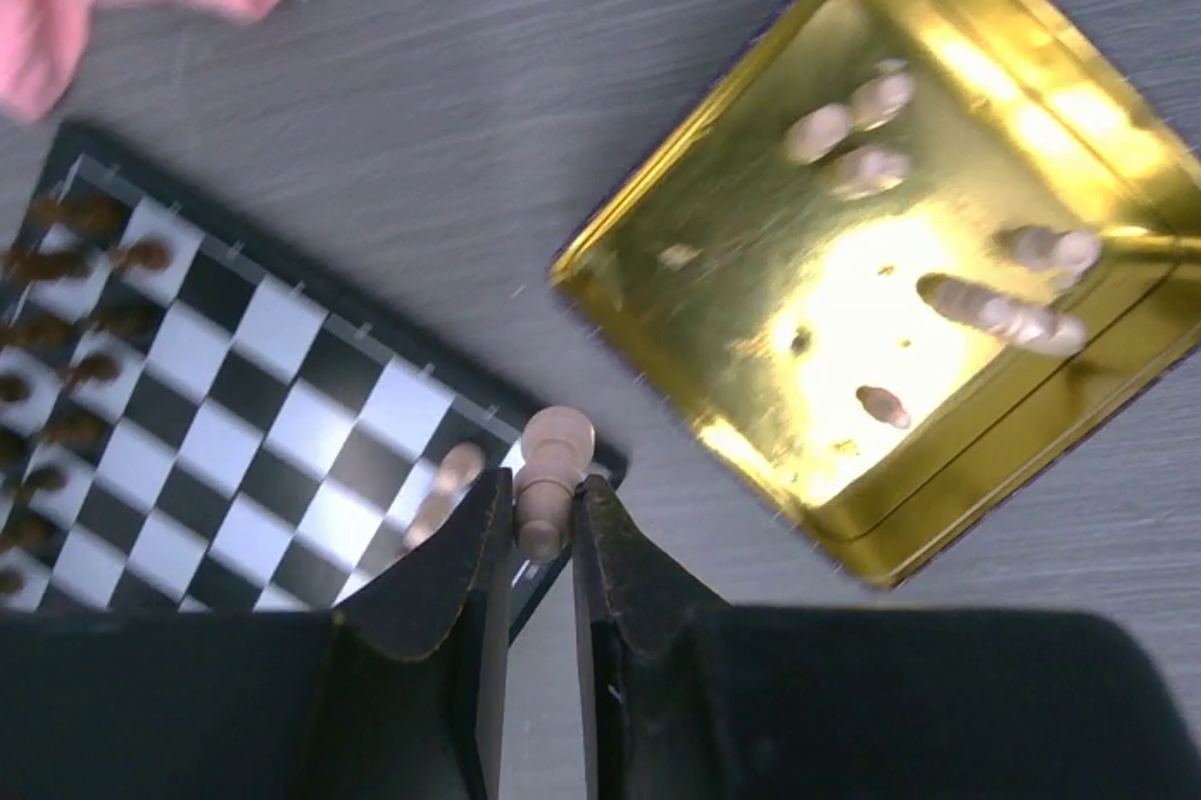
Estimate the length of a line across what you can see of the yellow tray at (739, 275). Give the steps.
Physical size ≈ 17.7 cm
Edges: (733, 69), (1079, 438)
Apparent size = √((1079 − 733)² + (438 − 69)²) = 506 px
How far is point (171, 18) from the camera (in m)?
0.314
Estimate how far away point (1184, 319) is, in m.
0.247
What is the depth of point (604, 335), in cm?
26.2
